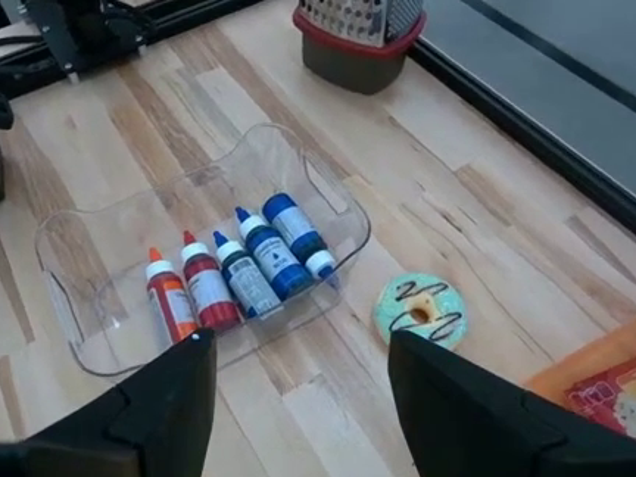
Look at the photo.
> In the approach direction, what's the distance between the fingertips and the doughnut seen at (421, 308)? Measure in centimeters.
30.1 centimetres in the pointing direction.
> The gripper must shift which way to line up with the doughnut seen at (421, 308), left or right?
The answer is right.
